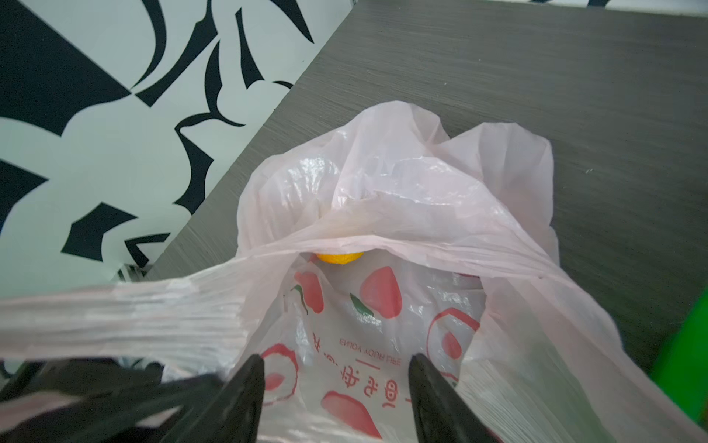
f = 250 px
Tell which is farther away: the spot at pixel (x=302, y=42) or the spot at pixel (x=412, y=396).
the spot at pixel (x=302, y=42)

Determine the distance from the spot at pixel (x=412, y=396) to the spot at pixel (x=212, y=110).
524 mm

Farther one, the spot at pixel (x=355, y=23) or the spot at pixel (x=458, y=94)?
the spot at pixel (x=355, y=23)

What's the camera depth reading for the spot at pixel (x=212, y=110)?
461 mm

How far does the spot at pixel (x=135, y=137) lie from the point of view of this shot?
398 mm

